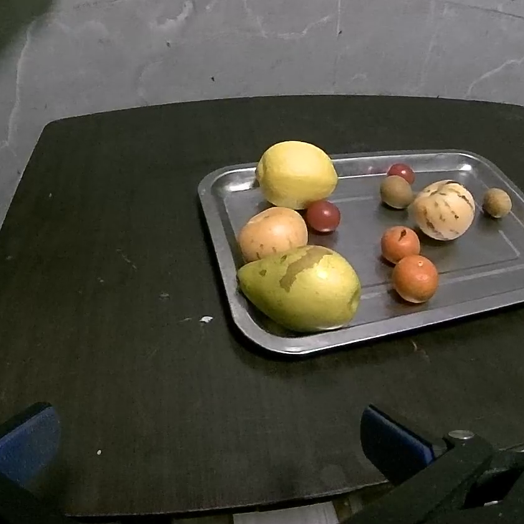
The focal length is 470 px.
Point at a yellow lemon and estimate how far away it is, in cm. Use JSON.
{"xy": [296, 175], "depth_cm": 33.6}
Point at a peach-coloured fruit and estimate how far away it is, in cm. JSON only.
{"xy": [271, 235], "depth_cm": 29.5}
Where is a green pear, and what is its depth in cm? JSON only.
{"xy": [301, 288], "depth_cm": 25.4}
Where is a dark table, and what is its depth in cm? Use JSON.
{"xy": [111, 303], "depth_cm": 31.2}
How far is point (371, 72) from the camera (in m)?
0.529
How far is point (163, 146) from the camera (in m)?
0.459
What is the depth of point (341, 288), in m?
0.253
